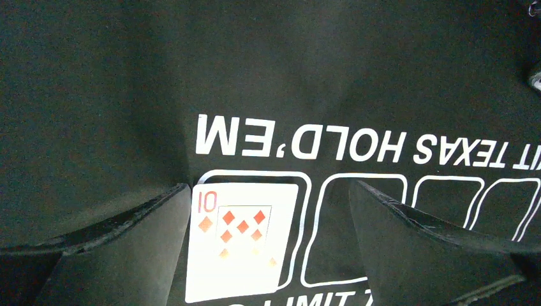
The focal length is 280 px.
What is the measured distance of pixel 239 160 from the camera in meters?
0.155

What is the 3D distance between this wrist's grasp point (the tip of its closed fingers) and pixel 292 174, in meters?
0.025

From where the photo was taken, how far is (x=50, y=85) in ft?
0.388

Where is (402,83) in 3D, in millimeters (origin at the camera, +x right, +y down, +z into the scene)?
(80, -44, 169)

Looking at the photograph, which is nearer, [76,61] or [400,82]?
[76,61]

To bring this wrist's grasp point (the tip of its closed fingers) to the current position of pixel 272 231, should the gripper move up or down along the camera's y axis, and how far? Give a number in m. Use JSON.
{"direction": "down", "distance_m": 0.033}

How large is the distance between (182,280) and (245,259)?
0.041 metres

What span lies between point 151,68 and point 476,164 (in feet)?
0.788

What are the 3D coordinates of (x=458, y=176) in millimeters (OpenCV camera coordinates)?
(146, 18, 214)

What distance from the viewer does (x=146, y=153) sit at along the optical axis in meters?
0.139

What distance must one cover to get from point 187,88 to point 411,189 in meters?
0.171

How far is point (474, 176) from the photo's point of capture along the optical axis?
219 mm

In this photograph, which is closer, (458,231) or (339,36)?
(458,231)

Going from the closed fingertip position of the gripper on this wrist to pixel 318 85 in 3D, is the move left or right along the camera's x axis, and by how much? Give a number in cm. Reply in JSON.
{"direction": "right", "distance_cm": 2.8}

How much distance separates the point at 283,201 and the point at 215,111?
71 millimetres

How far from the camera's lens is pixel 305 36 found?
0.142 metres

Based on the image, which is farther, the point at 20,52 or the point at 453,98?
the point at 453,98

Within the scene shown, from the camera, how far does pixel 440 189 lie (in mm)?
213

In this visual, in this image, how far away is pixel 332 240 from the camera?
19.7 centimetres

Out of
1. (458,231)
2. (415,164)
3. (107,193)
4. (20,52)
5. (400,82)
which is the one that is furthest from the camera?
(415,164)

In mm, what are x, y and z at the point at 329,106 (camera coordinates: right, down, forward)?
(33, -27, 160)

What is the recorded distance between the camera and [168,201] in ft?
0.380

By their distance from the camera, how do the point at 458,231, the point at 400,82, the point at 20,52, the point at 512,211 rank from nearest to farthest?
the point at 458,231 < the point at 20,52 < the point at 400,82 < the point at 512,211

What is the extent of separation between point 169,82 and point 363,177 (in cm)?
13.4

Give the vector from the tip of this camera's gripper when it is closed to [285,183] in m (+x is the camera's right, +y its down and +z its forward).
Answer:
(0.010, 0.001, 0.020)

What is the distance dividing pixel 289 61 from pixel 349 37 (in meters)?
0.037

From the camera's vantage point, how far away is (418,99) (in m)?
0.177
